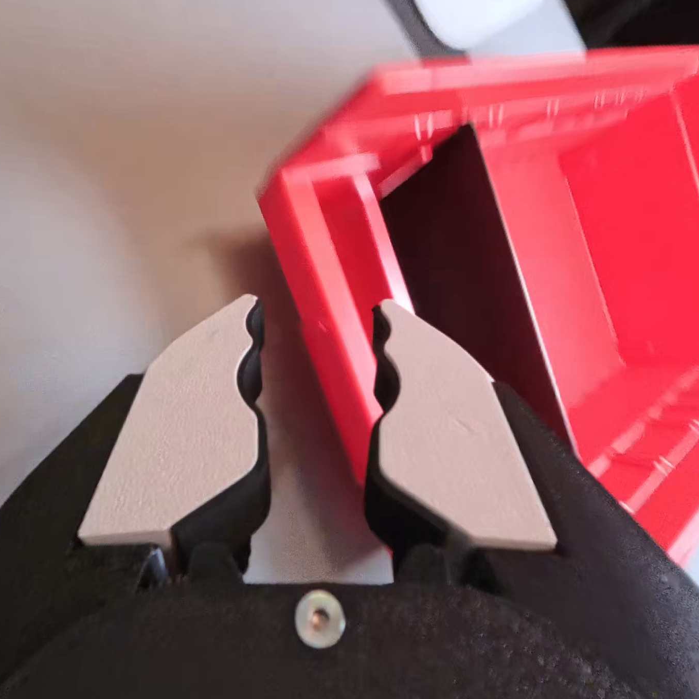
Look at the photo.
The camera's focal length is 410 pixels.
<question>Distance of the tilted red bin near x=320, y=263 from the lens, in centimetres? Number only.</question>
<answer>15.9</answer>
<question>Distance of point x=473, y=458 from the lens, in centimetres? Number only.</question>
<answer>7.8</answer>
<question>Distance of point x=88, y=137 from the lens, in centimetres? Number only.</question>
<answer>16.9</answer>
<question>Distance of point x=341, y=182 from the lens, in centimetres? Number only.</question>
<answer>17.4</answer>
